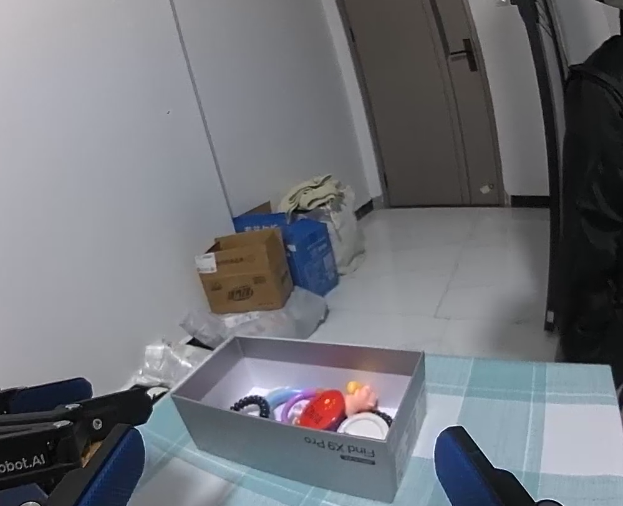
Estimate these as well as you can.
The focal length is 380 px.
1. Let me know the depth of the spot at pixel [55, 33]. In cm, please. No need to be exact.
81 cm
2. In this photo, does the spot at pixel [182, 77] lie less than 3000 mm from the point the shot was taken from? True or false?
true
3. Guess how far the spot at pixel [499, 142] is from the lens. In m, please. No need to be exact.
2.11 m
